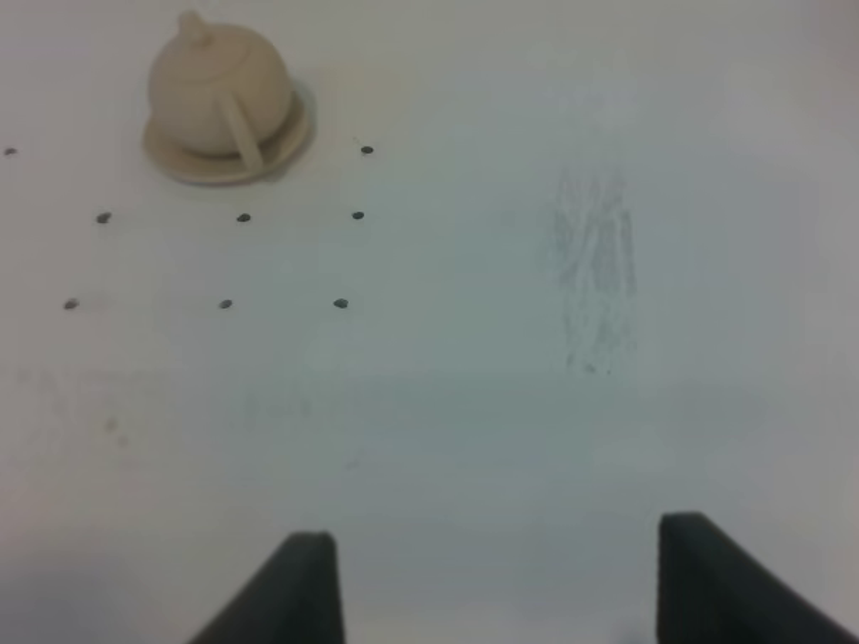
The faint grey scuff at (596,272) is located 386 millimeters from the end effector's fingertips.
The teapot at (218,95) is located 450 millimeters from the end effector's fingertips.
